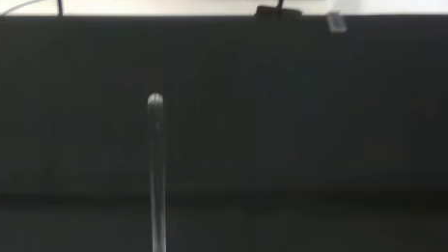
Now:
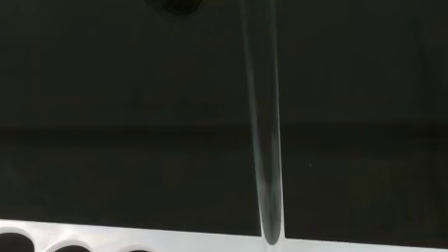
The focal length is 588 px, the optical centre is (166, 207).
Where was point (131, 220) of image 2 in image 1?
out of view
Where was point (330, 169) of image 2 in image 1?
[187, 221]
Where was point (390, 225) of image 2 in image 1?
out of view
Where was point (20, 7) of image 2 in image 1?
out of view
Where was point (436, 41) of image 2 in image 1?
[253, 128]
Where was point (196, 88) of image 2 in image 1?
[93, 160]
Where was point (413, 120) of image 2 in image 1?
[238, 186]
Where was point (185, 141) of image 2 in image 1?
[89, 201]
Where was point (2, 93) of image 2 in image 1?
out of view
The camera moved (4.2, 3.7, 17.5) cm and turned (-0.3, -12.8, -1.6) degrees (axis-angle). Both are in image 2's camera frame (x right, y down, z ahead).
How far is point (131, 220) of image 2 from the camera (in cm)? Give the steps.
In image 1: out of view, so can't triangulate
Depth by eye: about 36.6 cm
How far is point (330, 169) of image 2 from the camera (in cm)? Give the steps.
In image 1: (187, 221)
Lens distortion: small
Corrected for the turn = (187, 221) rotated by (0.3, 12.8, 1.6) degrees = (321, 221)
Shift in y = 221 - 169 = 52 px
Pixels from centre = 221 - 207 = 14 px
Depth = (focal length * move down - pixels from centre * move ahead) / shift = (588 * 3.7 - 14 * 17.5) / 52 = (2175.6 - 245) / 52 = 1930.6 / 52 = 37.1 cm
